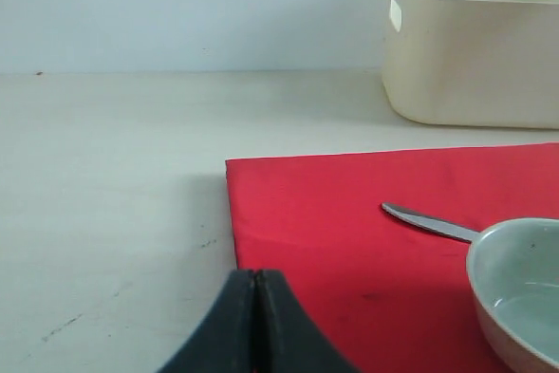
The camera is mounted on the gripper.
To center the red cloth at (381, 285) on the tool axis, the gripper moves 9 centimetres to the right and 11 centimetres down.
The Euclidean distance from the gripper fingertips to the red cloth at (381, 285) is 22 centimetres.
